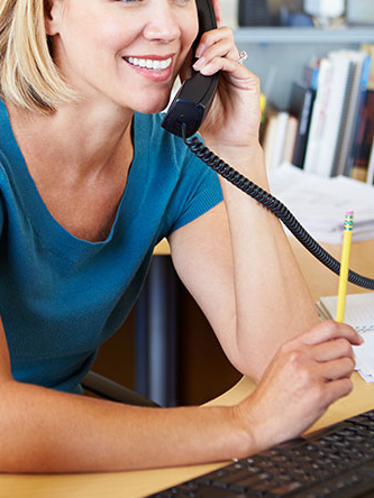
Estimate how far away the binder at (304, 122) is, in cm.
218.4
